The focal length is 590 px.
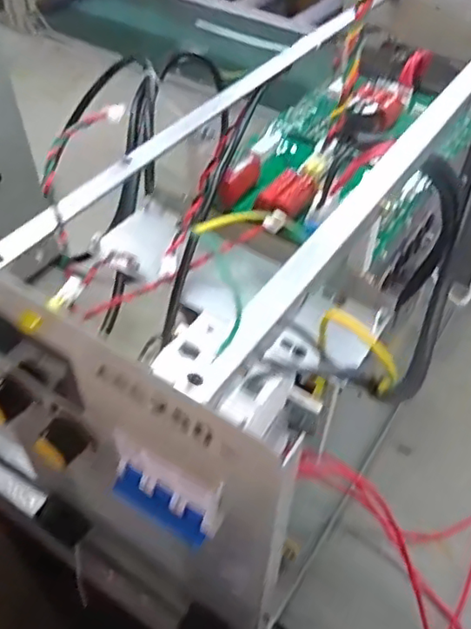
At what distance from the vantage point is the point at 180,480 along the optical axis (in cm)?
25.0

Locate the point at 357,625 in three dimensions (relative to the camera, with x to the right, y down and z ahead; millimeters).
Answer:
(95, 237, 453)

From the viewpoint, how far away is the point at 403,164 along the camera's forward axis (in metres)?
0.319

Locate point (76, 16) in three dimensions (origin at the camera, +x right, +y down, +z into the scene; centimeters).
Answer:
(-34.6, -65.4, 129.3)

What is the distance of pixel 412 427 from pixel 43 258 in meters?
0.441

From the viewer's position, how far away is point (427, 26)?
51.1 cm

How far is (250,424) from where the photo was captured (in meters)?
0.245

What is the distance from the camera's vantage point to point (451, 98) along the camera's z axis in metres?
0.365

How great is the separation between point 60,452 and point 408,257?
0.314 metres

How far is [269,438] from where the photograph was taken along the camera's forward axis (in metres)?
0.285

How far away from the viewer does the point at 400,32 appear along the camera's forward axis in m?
0.515

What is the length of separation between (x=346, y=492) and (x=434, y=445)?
0.110m

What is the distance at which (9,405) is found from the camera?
0.322m

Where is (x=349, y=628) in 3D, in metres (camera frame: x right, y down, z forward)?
(0.088, 0.239, 0.451)

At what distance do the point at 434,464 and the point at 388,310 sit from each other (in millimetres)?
267

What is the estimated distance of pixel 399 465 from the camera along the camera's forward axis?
54.3 cm

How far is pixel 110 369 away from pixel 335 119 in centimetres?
22.6
